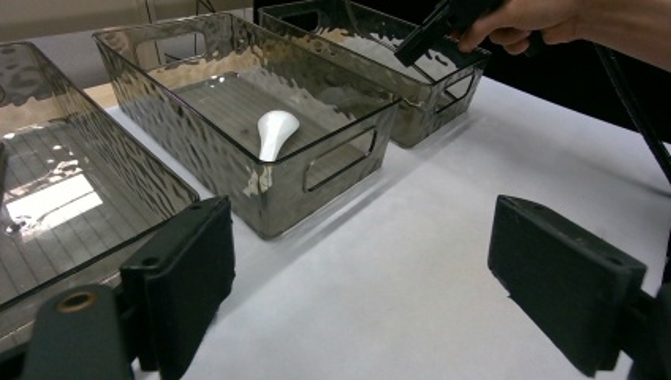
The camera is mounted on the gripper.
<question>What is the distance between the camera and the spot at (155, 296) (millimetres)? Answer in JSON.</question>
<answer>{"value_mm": 62}</answer>
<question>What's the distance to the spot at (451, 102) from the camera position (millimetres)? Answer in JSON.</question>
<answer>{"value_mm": 396}</answer>
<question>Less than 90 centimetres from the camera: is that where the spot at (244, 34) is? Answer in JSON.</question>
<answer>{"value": true}</answer>
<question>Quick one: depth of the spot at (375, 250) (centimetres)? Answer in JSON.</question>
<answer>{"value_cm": 26.8}</answer>
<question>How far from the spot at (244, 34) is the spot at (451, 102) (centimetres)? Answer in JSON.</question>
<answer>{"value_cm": 25.6}</answer>
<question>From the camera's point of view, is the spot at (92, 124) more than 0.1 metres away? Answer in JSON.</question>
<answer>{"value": true}</answer>
